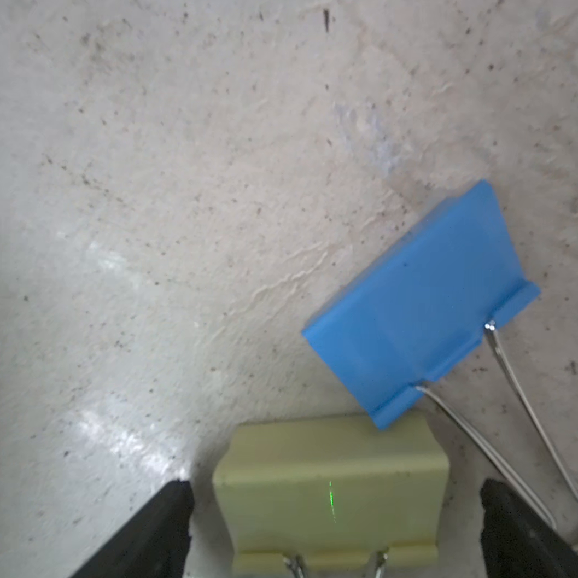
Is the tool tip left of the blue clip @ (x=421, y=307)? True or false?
true
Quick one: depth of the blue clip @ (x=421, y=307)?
about 8.6 cm
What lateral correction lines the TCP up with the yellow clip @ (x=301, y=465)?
0.9 cm to the left
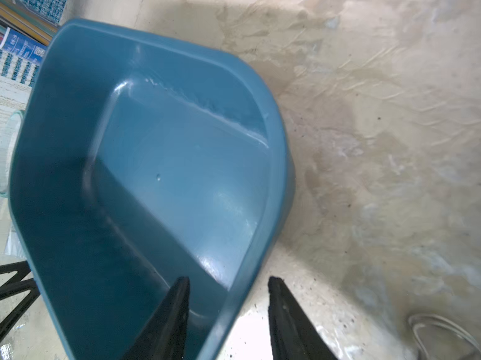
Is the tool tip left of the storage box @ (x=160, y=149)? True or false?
false
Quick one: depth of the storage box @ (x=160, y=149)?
about 19.0 cm
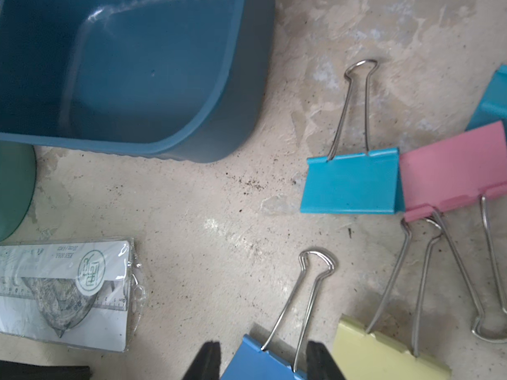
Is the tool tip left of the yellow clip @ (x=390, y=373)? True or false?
true
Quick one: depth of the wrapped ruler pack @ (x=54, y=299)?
about 26.4 cm
